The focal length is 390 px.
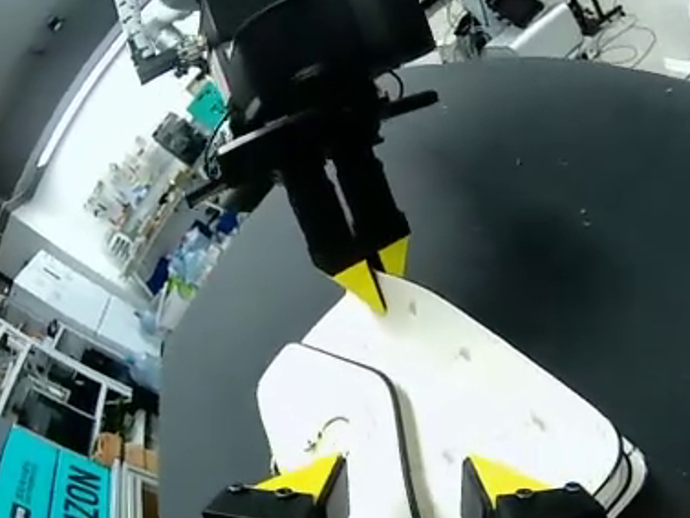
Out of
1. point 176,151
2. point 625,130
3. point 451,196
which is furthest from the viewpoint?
point 176,151

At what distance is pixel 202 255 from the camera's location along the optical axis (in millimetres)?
3766

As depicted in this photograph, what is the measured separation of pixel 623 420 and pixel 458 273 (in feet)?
0.476

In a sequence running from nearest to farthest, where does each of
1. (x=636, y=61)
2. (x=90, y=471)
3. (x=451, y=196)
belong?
(x=451, y=196), (x=90, y=471), (x=636, y=61)

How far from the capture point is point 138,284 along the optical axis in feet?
13.784

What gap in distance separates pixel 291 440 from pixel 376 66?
0.645 ft

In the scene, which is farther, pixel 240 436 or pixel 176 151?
pixel 176 151

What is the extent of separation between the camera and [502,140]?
299 mm

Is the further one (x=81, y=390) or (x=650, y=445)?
(x=81, y=390)

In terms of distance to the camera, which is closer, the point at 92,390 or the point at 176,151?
the point at 92,390

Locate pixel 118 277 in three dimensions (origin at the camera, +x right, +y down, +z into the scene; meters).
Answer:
(-2.738, 0.104, 4.090)

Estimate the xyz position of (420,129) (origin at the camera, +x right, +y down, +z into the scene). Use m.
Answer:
(0.080, -0.150, 0.419)

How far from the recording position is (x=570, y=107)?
26.2cm

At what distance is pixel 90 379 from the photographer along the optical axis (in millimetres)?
3009

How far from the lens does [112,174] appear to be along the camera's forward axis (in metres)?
4.003

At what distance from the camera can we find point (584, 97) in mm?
255

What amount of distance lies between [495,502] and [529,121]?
0.301 metres

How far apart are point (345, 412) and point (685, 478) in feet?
0.546

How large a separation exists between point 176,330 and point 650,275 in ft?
2.598

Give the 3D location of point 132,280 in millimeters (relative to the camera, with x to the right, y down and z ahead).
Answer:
(-2580, 161, 4193)

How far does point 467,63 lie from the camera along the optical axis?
0.447 m

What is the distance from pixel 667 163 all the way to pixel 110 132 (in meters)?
4.977

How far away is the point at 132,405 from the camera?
3.203 metres
